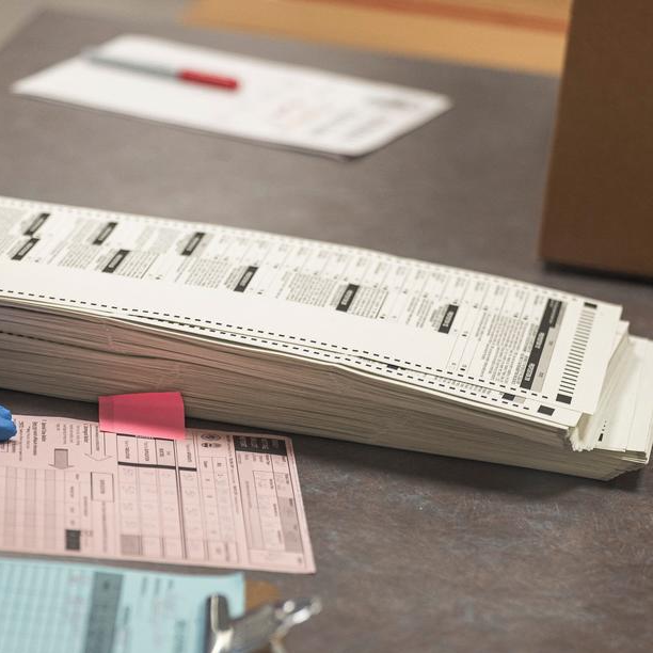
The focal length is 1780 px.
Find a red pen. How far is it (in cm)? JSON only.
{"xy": [164, 70], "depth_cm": 161.9}
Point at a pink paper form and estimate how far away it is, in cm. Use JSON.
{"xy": [78, 496], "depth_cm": 97.0}
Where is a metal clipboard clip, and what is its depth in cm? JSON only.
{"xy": [252, 651], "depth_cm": 84.2}
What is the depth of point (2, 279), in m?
1.054
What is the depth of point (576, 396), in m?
1.023
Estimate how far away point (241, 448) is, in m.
1.033
